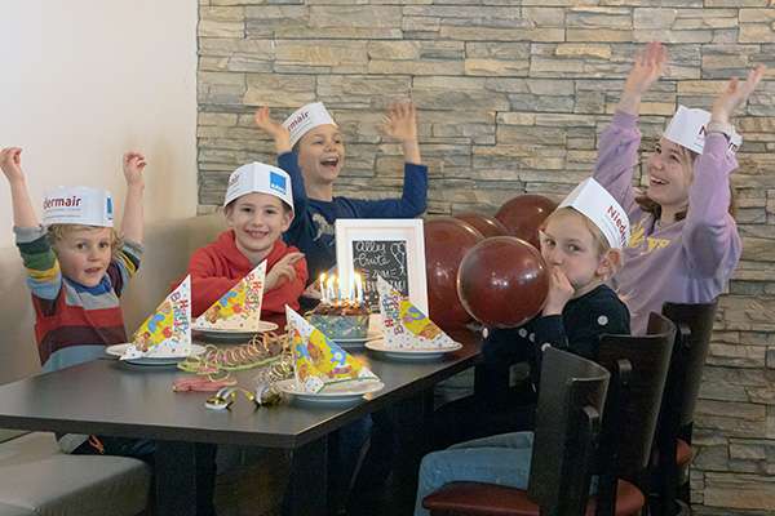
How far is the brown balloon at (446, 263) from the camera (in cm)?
381.4
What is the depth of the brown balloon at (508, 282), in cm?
326.0
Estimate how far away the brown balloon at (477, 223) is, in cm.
418.4
